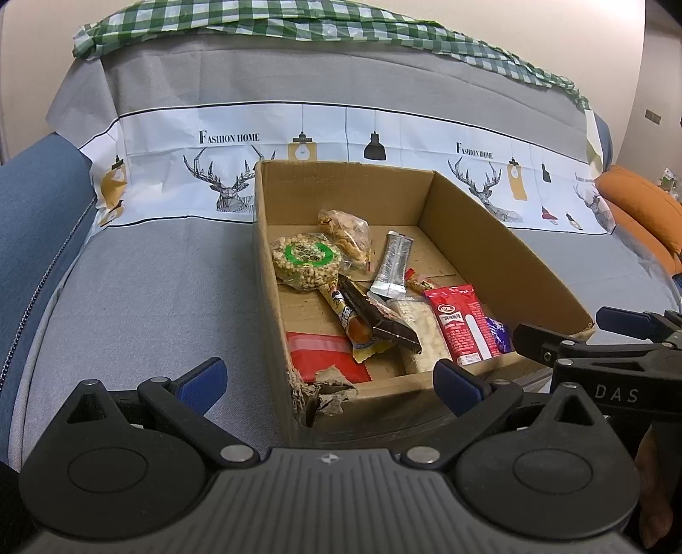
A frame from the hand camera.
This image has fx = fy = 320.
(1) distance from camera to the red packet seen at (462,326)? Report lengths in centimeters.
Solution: 30.5 centimeters
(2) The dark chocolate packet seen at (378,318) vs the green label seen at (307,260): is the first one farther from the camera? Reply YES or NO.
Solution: NO
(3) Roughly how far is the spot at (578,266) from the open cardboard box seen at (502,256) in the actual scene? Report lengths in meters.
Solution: 0.429 meters
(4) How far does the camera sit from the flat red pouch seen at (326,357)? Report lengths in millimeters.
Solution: 268 millimeters
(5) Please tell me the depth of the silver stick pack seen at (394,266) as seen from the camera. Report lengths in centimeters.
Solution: 39.7 centimeters
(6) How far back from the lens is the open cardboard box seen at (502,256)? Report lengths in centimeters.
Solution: 34.4 centimeters
